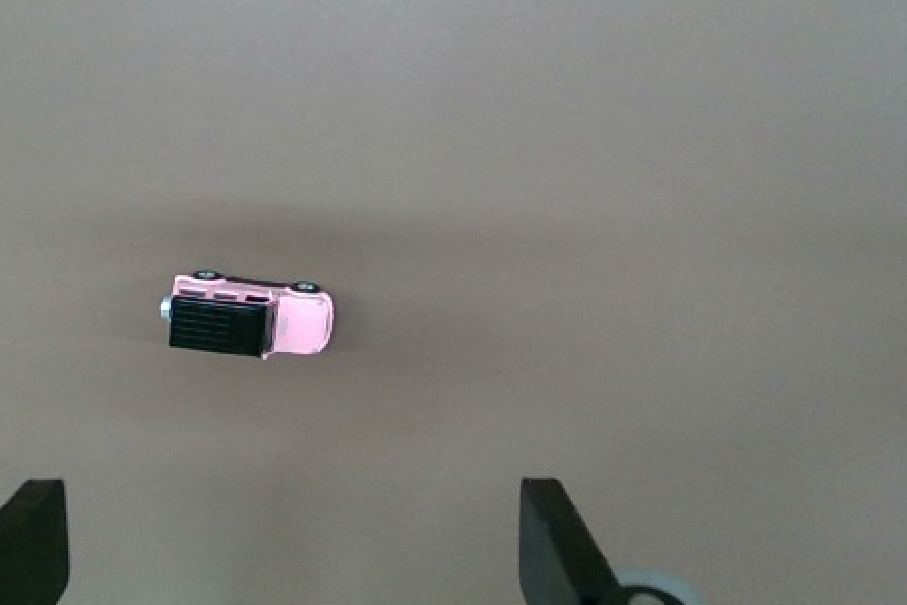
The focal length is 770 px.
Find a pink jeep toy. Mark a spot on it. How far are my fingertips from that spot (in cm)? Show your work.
Where the fingertips would meet: at (295, 495), depth: about 16.4 cm
Pink jeep toy: at (215, 313), depth: about 57.5 cm
Forward = object depth - fingertip depth = 57.5 - 16.4 = 41.1 cm
Right of the fingertips: about -8.5 cm
Down from the fingertips: about 2.0 cm
Distance = sqrt(forward^2 + right^2 + down^2) = sqrt(41.1^2 + (-8.5)^2 + 2.0^2) = 42.0 cm
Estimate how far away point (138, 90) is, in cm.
59.5
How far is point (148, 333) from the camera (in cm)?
63.7
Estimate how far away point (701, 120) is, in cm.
59.1
